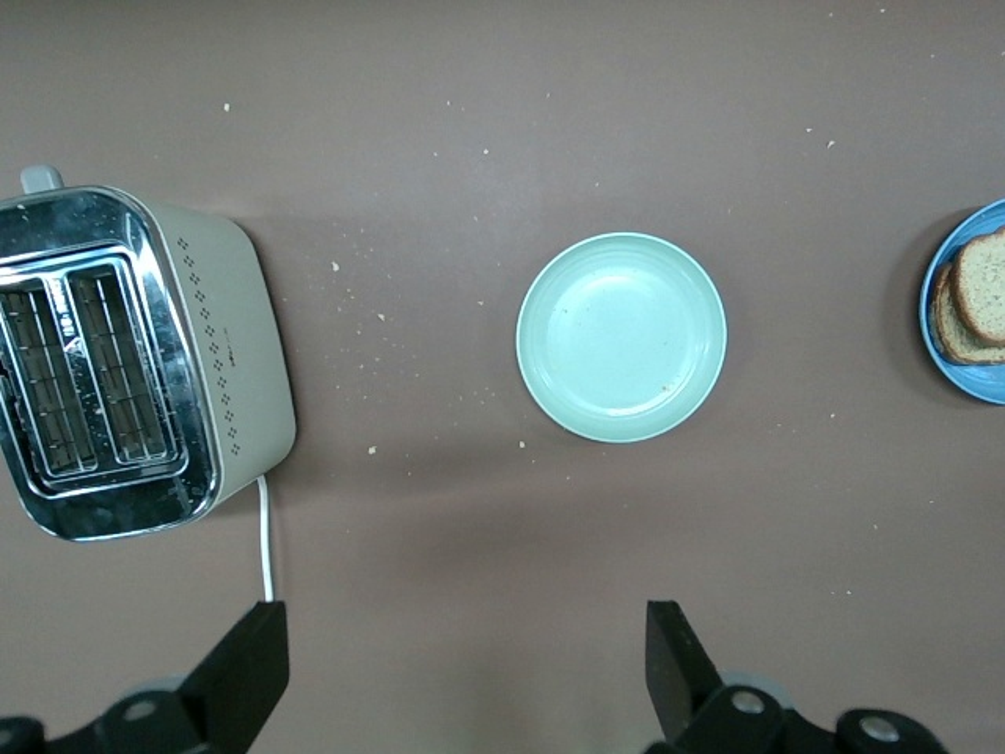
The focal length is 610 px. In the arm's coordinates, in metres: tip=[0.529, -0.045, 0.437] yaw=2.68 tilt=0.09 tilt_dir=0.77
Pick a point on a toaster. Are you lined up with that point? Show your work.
Toaster: pixel (145, 384)
Going straight down, the gripper lands at: (510, 370)
Error right in the picture ≈ -0.265 m
Error up in the picture ≈ 0.019 m (measured in the arm's xy plane; from this camera angle, the point appears below the landing spot)
Picture right, in the arm's axes = (cos(yaw), sin(yaw)) = (cos(2.68), sin(2.68)) = (-0.895, 0.445)
Picture up, in the arm's axes = (-sin(yaw), cos(yaw)) = (-0.445, -0.895)
Move = error right × picture right + error up × picture up = -0.265 × (-0.895, 0.445) + 0.019 × (-0.445, -0.895) = (0.229, -0.135) m
Target = tip + move = (0.529, -0.045) + (0.229, -0.135) = (0.758, -0.180) m
Distance to move = √(0.229² + (-0.135)²) = 0.266 m
Lined up (within 0.02 m)? 0.266 ≥ 0.02, so no
